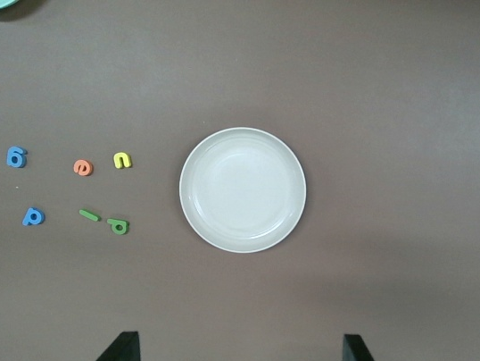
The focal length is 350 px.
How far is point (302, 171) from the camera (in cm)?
56.3
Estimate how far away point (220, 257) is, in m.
0.59
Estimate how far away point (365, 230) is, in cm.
58.3
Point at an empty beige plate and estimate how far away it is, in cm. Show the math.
Pixel: (243, 189)
Edge pixels: (180, 184), (306, 196)
Apparent span = sqrt((306 - 180)**2 + (196 - 184)**2) = 127 px
Real span ~ 19.9 cm
Depth = focal length * real span / apparent span = 350 * 19.9 / 127 = 54.8 cm
